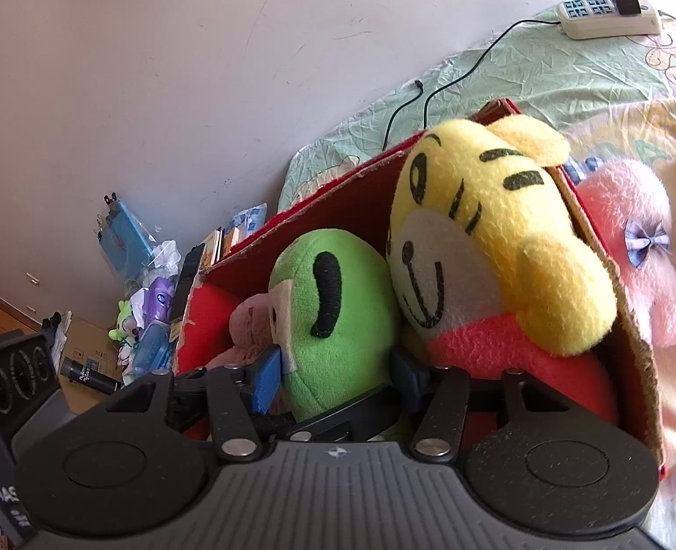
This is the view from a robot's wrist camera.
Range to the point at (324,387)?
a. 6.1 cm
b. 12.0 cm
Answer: b. 12.0 cm
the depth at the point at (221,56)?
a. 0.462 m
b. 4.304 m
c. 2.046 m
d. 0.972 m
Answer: a. 0.462 m
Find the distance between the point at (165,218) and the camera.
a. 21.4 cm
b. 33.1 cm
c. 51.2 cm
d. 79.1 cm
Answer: d. 79.1 cm
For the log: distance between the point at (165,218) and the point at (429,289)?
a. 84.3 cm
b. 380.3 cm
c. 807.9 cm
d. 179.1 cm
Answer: a. 84.3 cm
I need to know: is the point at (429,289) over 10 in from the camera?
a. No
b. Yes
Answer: a. No
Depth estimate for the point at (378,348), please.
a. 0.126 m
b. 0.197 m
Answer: a. 0.126 m
